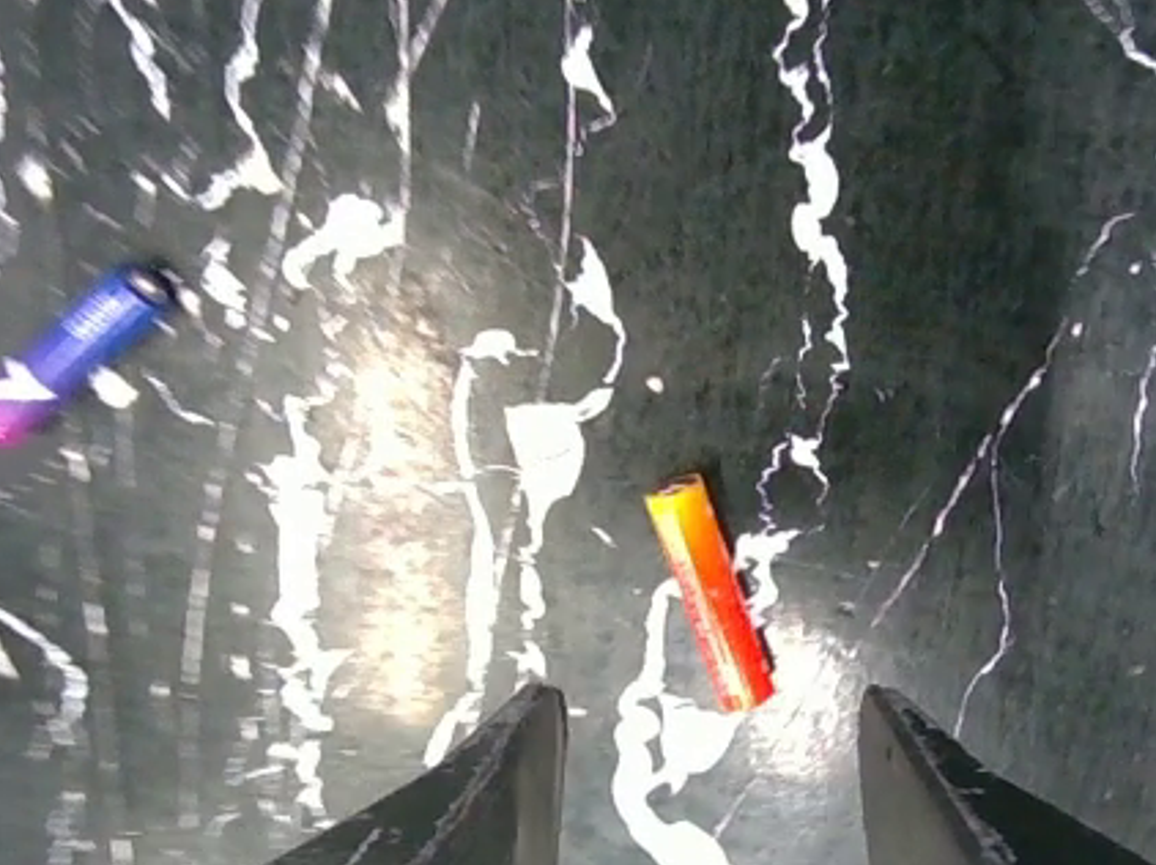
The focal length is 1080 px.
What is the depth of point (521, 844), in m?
0.12
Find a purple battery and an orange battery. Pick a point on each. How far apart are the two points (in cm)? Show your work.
Purple battery: at (69, 349), depth ≈ 18.1 cm
Orange battery: at (710, 595), depth ≈ 18.9 cm
Difference in the image plane ≈ 11.7 cm
Depth difference = 18.9 - 18.1 = 0.8 cm
Straight-line distance = √(difference in the image plane² + depth difference²) = √(11.7² + 0.8²) = 11.7 cm
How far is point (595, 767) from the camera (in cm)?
21.2
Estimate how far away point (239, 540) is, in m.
0.20
